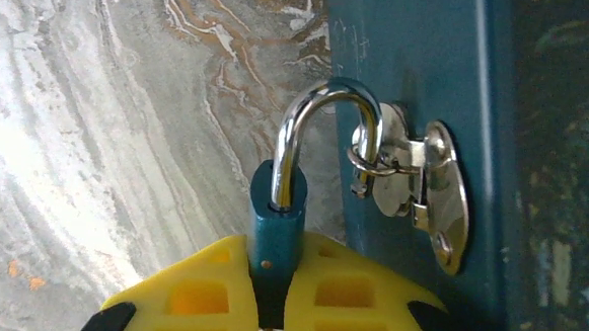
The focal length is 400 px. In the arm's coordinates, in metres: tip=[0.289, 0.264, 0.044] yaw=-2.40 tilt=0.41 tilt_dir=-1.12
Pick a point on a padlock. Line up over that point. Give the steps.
Padlock: at (283, 277)
Going straight down, the gripper lands at: (258, 219)
Error right in the picture: about -0.001 m
Error up in the picture: about 0.005 m (measured in the arm's xy plane; from this camera angle, the point appears below the landing spot)
Picture right, in the arm's axes = (cos(yaw), sin(yaw)) = (cos(-2.40), sin(-2.40)) = (-0.737, -0.675)
Picture up, in the arm's axes = (-sin(yaw), cos(yaw)) = (0.675, -0.737)
Move = error right * picture right + error up * picture up = -0.001 * (-0.737, -0.675) + 0.005 * (0.675, -0.737) = (0.004, -0.003) m
Target = tip + move = (0.289, 0.264) + (0.004, -0.003) = (0.293, 0.261) m
Length of the move = sqrt(0.004^2 + (-0.003)^2) = 0.005 m
Already lined up (within 0.02 m)? 0.005 < 0.02, so yes
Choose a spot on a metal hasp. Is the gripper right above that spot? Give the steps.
Metal hasp: at (419, 183)
Going straight down, the gripper lands at: (258, 219)
Error right in the picture: about 0.023 m
Error up in the picture: about 0.022 m
Picture right, in the arm's axes = (cos(yaw), sin(yaw)) = (cos(-2.40), sin(-2.40)) = (-0.737, -0.675)
Picture up, in the arm's axes = (-sin(yaw), cos(yaw)) = (0.675, -0.737)
Move = error right * picture right + error up * picture up = 0.023 * (-0.737, -0.675) + 0.022 * (0.675, -0.737) = (-0.002, -0.032) m
Target = tip + move = (0.289, 0.264) + (-0.002, -0.032) = (0.287, 0.232) m
Length of the move = sqrt((-0.002)^2 + (-0.032)^2) = 0.032 m
Lined up (within 0.02 m)? 0.032 >= 0.02, so no
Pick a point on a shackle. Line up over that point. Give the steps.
Shackle: at (338, 88)
Going straight down, the gripper lands at: (258, 219)
Error right in the picture: about 0.010 m
Error up in the picture: about 0.040 m
Picture right, in the arm's axes = (cos(yaw), sin(yaw)) = (cos(-2.40), sin(-2.40)) = (-0.737, -0.675)
Picture up, in the arm's axes = (-sin(yaw), cos(yaw)) = (0.675, -0.737)
Move = error right * picture right + error up * picture up = 0.010 * (-0.737, -0.675) + 0.040 * (0.675, -0.737) = (0.020, -0.036) m
Target = tip + move = (0.289, 0.264) + (0.020, -0.036) = (0.309, 0.228) m
Length of the move = sqrt(0.020^2 + (-0.036)^2) = 0.041 m
Already lined up (within 0.02 m)? 0.041 >= 0.02, so no
